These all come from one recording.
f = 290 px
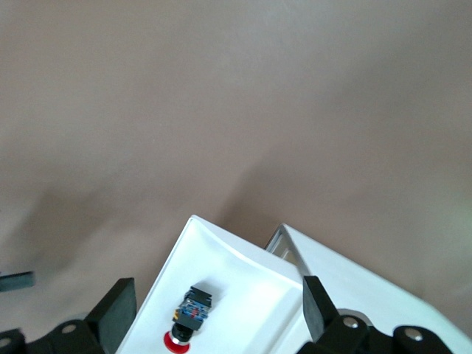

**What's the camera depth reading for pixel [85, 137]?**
about 48.2 cm

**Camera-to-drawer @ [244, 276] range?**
about 38.7 cm

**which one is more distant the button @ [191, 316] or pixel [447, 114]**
pixel [447, 114]

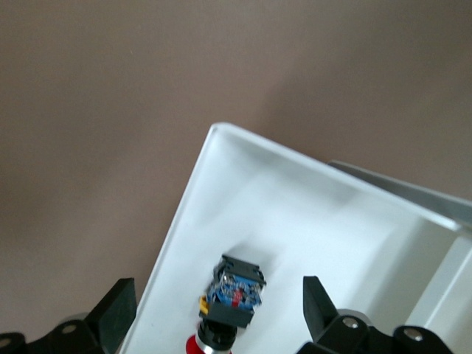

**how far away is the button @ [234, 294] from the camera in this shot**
about 19.7 cm

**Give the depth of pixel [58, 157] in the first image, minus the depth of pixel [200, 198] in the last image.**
27.6 cm

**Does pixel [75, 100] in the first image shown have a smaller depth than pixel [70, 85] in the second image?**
no

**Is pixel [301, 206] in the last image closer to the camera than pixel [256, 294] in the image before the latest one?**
yes

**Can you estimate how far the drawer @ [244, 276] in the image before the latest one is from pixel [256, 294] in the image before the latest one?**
about 3.3 cm

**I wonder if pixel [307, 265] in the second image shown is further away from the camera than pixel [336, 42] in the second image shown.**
no

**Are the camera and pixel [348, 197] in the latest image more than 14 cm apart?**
yes

